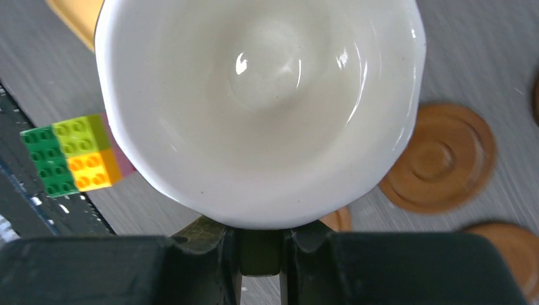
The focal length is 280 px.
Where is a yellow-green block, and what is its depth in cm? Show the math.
Pixel: (79, 133)
Edges: (77, 118), (85, 153)
Size in pixels = √((85 − 77)² + (153 − 118)²) = 36 px
Physical size ≈ 3.0 cm
Depth = focal length × physical size ÷ size in pixels = 280 × 3.0 ÷ 36 = 23.3 cm
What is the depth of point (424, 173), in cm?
26.7
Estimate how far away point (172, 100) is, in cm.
8.5
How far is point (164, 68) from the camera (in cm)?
8.2
